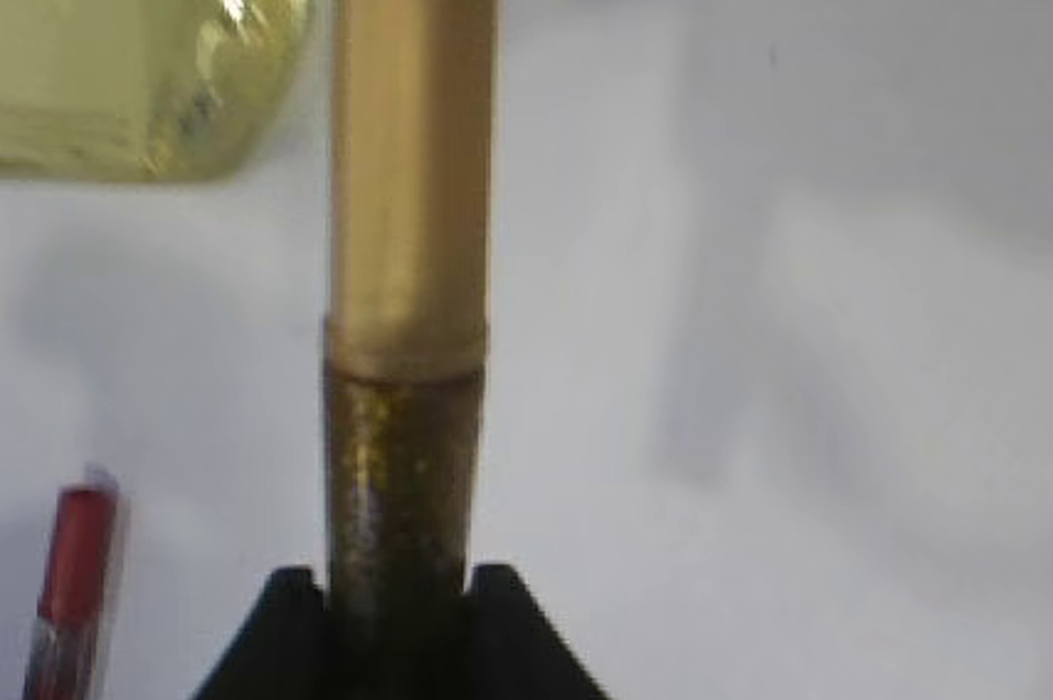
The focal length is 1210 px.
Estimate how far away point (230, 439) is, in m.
0.298
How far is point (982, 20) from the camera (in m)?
0.205
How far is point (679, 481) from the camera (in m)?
0.240
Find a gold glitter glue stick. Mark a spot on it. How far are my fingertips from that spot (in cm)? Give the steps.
Where the fingertips would meet: pixel (385, 601), depth: about 12.1 cm
Gold glitter glue stick: pixel (408, 247), depth: about 8.7 cm
Ahead = object depth - fingertip depth = 8.7 - 12.1 = -3.4 cm
Right of the fingertips: about 0.2 cm
Down from the fingertips: about -3.3 cm
Total distance = sqrt(ahead^2 + right^2 + down^2) = sqrt((-3.4)^2 + 0.2^2 + (-3.3)^2) = 4.7 cm
